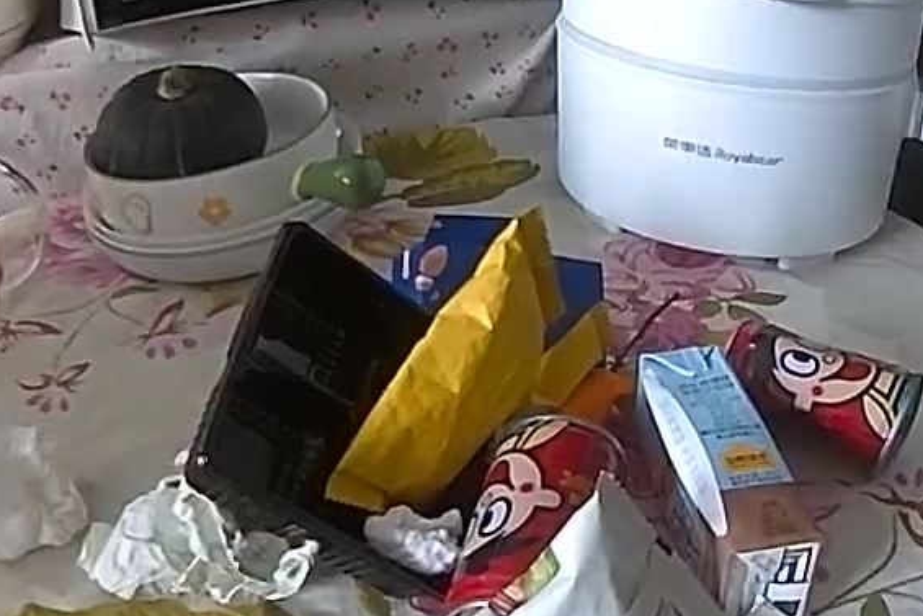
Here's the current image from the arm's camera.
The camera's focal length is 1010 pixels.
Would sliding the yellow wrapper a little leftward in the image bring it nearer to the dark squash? Yes
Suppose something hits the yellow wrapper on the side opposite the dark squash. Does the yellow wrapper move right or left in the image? Left
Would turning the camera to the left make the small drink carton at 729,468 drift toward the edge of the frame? Yes
